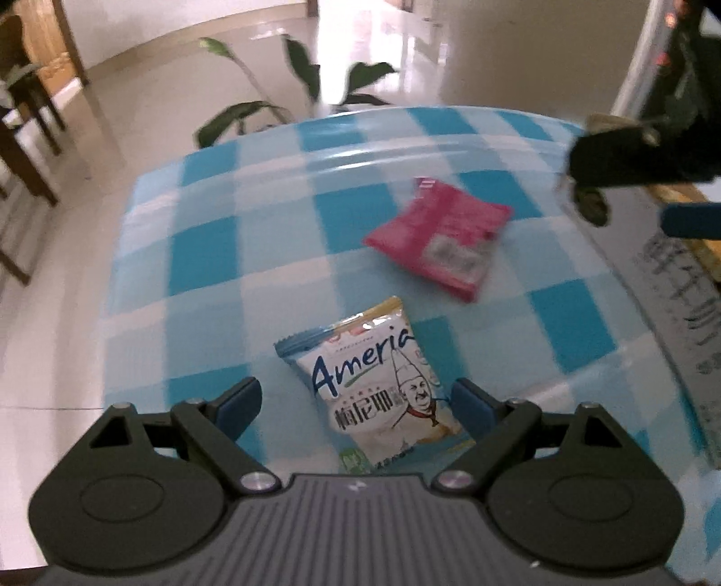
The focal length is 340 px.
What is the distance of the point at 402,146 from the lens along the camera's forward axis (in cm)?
26.1

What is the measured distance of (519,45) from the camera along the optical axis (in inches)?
16.90

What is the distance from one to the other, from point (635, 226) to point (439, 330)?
16.6 cm

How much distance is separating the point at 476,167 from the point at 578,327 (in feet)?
0.500

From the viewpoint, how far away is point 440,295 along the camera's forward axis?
0.626 feet

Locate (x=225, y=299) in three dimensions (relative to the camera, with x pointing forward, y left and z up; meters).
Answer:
(0.194, 0.080, 0.002)

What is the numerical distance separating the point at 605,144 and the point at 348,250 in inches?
6.28

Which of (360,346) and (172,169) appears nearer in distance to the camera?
(360,346)

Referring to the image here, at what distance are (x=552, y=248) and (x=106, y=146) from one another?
4.373 feet

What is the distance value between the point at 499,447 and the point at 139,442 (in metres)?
0.089

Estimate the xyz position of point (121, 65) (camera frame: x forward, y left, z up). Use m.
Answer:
(1.456, 1.661, 1.672)

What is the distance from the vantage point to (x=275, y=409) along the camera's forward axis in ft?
0.534

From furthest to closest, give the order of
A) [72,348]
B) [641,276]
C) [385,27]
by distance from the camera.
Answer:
1. [385,27]
2. [72,348]
3. [641,276]

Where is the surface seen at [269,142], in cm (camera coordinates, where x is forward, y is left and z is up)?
(27.0, 7.9, 14.5)

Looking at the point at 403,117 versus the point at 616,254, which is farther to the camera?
the point at 403,117

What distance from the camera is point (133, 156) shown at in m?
0.795

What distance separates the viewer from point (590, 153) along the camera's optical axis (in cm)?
7.8

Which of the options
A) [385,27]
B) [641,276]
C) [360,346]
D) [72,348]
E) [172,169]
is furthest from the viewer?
[385,27]

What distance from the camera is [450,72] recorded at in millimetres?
745

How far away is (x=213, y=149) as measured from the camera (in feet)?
0.894

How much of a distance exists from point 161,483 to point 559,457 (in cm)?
8.6

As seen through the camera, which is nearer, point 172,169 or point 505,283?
point 505,283

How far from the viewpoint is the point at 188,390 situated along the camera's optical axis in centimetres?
16.8
